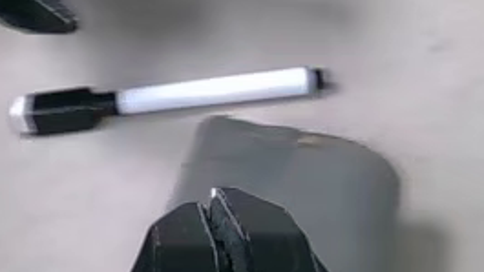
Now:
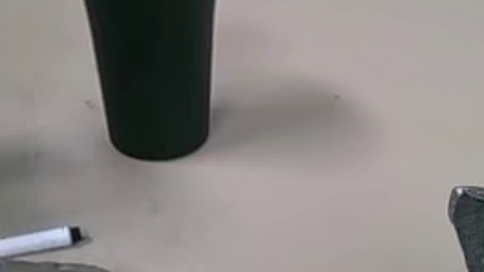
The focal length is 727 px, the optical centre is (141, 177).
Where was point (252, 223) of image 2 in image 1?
out of view
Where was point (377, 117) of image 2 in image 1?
out of view
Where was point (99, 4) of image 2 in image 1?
out of view
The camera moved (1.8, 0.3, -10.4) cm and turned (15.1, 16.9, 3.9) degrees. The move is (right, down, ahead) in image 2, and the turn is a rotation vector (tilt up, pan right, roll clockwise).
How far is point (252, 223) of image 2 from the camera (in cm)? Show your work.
In image 1: out of view, so can't triangulate
Depth ≈ 35.5 cm
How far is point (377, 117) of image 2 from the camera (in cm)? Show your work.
In image 1: out of view, so can't triangulate
Depth ≈ 43.3 cm
